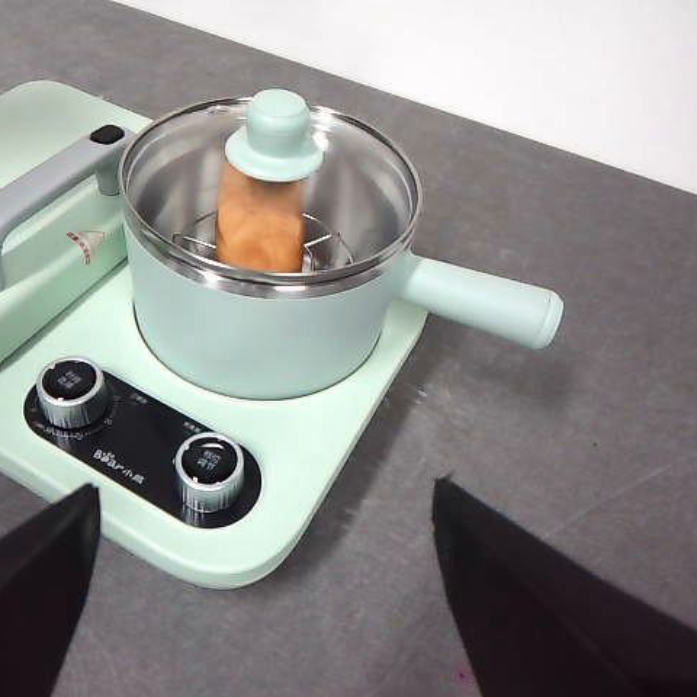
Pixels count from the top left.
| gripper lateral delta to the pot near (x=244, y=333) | Left 10 millimeters. |
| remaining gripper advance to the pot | 194 millimeters. |
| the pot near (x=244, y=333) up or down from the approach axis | Down. |
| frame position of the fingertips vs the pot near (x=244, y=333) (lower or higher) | Lower. |
